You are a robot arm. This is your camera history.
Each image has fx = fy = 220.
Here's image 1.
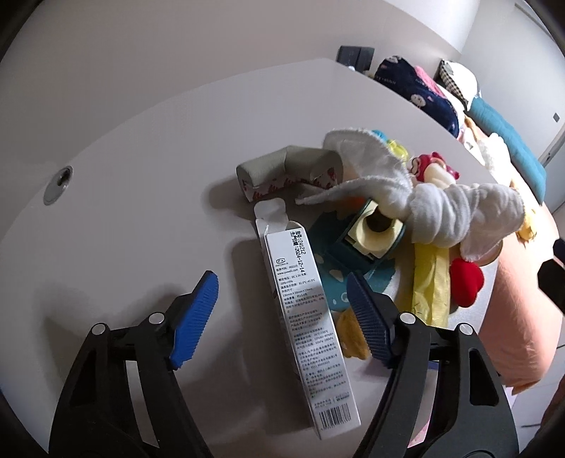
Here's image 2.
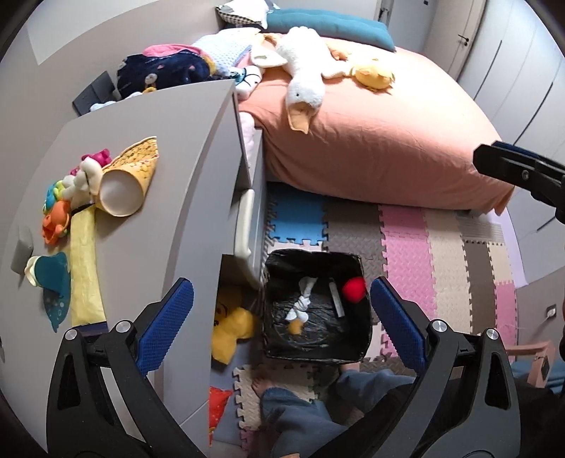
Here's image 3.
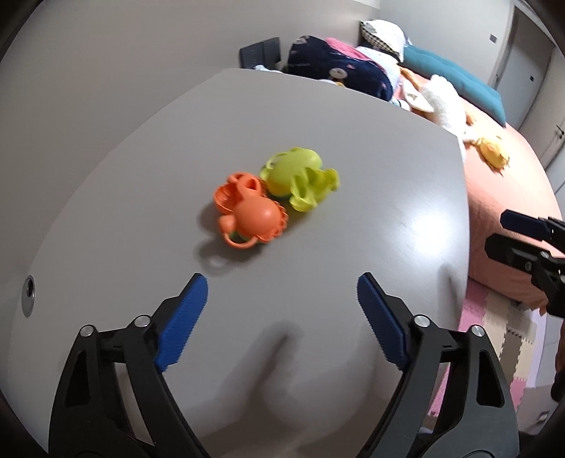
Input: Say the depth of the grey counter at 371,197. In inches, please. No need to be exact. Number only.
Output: 8
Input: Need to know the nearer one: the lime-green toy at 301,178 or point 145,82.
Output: lime-green toy at 301,178
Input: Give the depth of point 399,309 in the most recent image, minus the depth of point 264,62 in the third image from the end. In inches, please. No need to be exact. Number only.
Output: -10
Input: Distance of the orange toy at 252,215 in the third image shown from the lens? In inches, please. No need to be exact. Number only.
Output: 6
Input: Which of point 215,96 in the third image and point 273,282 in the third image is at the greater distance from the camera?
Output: point 215,96 in the third image
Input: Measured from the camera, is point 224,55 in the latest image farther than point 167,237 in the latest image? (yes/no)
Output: yes
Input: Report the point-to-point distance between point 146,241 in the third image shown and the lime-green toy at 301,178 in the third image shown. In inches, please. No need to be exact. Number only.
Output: 6
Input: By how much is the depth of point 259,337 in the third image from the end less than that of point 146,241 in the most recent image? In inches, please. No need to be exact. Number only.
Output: 2
